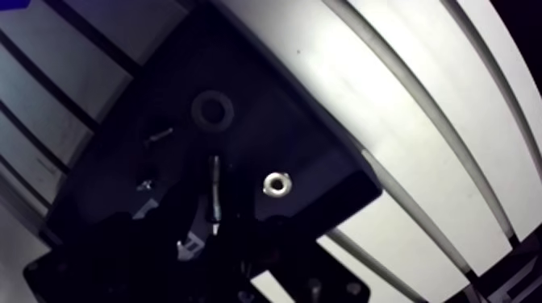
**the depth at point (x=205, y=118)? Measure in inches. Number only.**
6.4

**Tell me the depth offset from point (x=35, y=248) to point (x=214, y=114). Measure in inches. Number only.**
-2.4

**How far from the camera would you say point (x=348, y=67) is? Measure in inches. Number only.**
6.0

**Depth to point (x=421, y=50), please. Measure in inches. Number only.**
5.7

